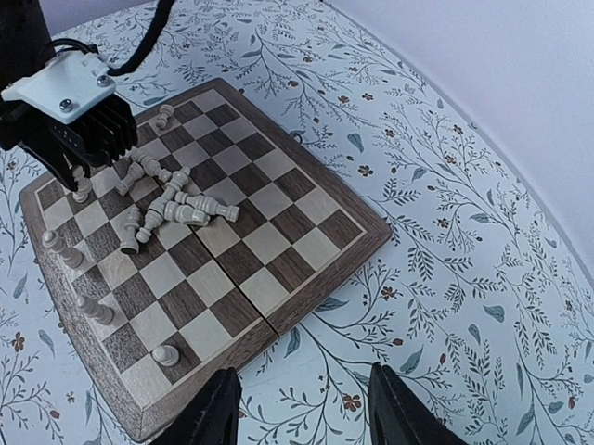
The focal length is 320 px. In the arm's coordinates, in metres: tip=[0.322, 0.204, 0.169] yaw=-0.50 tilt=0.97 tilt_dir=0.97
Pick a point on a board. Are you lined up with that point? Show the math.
Board: at (215, 291)
Where the gripper would land if it went straight down: (273, 385)
Offset right in the image ~ -0.047 m
Offset up in the image ~ 0.071 m
Image right, in the arm's axes = (cos(yaw), sin(yaw)) = (cos(-0.50), sin(-0.50)) = (0.878, -0.479)
Image up, in the arm's axes = (-sin(yaw), cos(yaw)) = (0.479, 0.878)
Move = offset right * image right + offset up * image up = -0.047 * (0.878, -0.479) + 0.071 * (0.479, 0.878) = (-0.007, 0.085) m
Target = tip + move = (0.322, 0.204) + (-0.007, 0.085) = (0.315, 0.289) m
Length of the move = sqrt((-0.007)**2 + 0.085**2) = 0.085 m
Lined up (within 0.02 m)? 0.085 >= 0.02, so no
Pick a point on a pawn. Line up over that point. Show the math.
Pawn: at (165, 354)
Where the gripper would land if it went straight down: (273, 385)
Offset right in the image ~ -0.082 m
Offset up in the image ~ 0.018 m
Image right, in the arm's axes = (cos(yaw), sin(yaw)) = (cos(-0.50), sin(-0.50)) = (0.878, -0.479)
Image up, in the arm's axes = (-sin(yaw), cos(yaw)) = (0.479, 0.878)
Move = offset right * image right + offset up * image up = -0.082 * (0.878, -0.479) + 0.018 * (0.479, 0.878) = (-0.063, 0.055) m
Target = tip + move = (0.322, 0.204) + (-0.063, 0.055) = (0.259, 0.259) m
Length of the move = sqrt((-0.063)**2 + 0.055**2) = 0.084 m
Lined up to begin with (within 0.02 m)? 0.084 >= 0.02, so no
